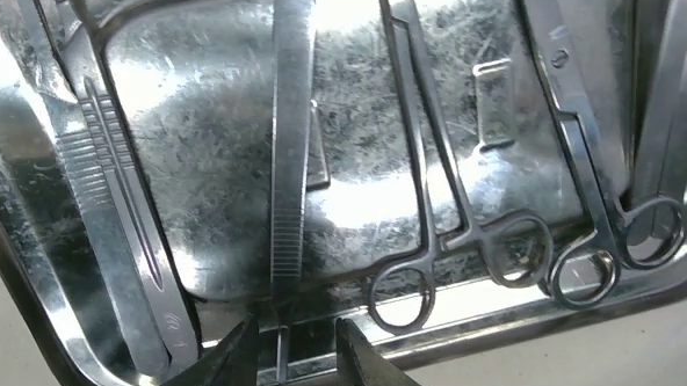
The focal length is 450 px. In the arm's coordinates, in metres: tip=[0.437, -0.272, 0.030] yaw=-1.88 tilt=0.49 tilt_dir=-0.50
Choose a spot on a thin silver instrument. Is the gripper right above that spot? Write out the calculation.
Thin silver instrument: pixel (296, 1)
Spot straight below the gripper: (297, 315)
Error right in the picture ≈ 0.000 m
Error up in the picture ≈ 0.095 m
Picture right, in the arm's axes = (cos(yaw), sin(yaw)) = (cos(-1.88), sin(-1.88)) = (-0.304, -0.953)
Picture up, in the arm's axes = (-sin(yaw), cos(yaw)) = (0.953, -0.304)
Move = error right * picture right + error up * picture up = 0.000 * (-0.304, -0.953) + 0.095 * (0.953, -0.304) = (0.091, -0.029) m
New position = tip + move = (0.437, -0.272) + (0.091, -0.029) = (0.528, -0.301) m
Length of the move = sqrt(0.091^2 + (-0.029)^2) = 0.096 m
Lined up (within 0.02 m)? 0.096 >= 0.02, so no
